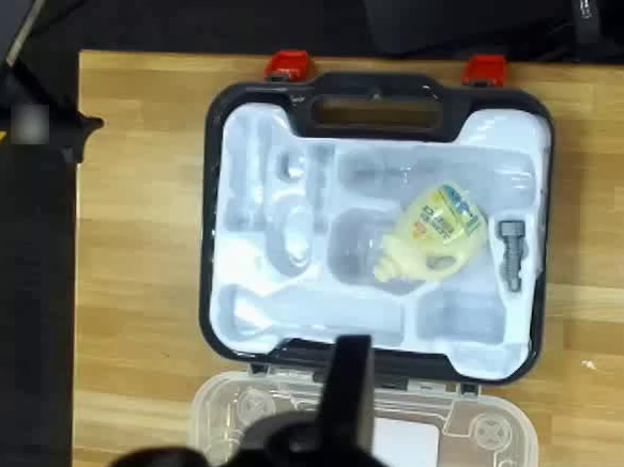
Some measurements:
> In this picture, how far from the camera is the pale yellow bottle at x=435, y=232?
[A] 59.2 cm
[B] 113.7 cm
[A] 59.2 cm
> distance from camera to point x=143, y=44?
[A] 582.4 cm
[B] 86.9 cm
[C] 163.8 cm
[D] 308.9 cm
[C] 163.8 cm
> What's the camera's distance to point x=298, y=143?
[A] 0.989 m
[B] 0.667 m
[B] 0.667 m
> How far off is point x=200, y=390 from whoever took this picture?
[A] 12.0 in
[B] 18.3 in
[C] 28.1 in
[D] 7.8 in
[C] 28.1 in
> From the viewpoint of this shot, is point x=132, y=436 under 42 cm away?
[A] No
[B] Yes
[A] No
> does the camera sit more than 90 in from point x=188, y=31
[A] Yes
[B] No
[B] No
